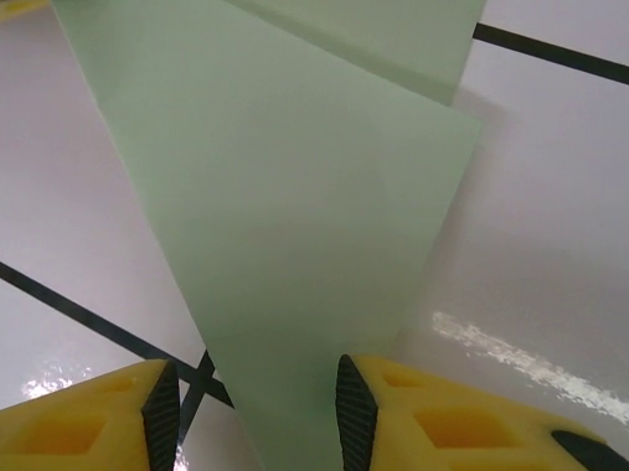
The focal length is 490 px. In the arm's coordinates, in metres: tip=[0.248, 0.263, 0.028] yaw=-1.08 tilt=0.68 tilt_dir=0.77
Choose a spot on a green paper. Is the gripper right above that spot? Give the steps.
Green paper: at (295, 179)
Going straight down, the gripper lands at: (276, 370)
Gap right in the picture ≈ 0.006 m
Gap up in the picture ≈ 0.043 m
Picture right, in the arm's axes = (cos(yaw), sin(yaw)) = (cos(-1.08), sin(-1.08)) = (0.471, -0.882)
Picture up, in the arm's axes = (-sin(yaw), cos(yaw)) = (0.882, 0.471)
Move = gap right × picture right + gap up × picture up = 0.006 × (0.471, -0.882) + 0.043 × (0.882, 0.471) = (0.041, 0.015) m
Target = tip + move = (0.248, 0.263) + (0.041, 0.015) = (0.289, 0.278) m
Distance to move = √(0.041² + 0.015²) = 0.044 m
Lined up (within 0.02 m)? 0.044 ≥ 0.02, so no
